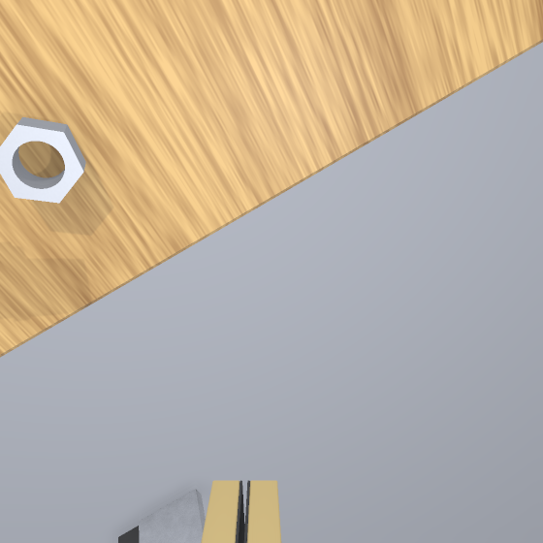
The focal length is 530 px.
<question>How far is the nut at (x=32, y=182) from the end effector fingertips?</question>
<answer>13.4 cm</answer>
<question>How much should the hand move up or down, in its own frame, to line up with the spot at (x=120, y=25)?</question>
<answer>10.6 cm up</answer>
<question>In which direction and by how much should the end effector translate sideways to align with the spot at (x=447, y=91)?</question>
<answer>8.0 cm right</answer>
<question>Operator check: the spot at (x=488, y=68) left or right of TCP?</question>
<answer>right</answer>
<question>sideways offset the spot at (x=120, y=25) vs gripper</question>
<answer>4.7 cm left</answer>
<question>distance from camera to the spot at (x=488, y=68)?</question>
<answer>22.4 cm</answer>
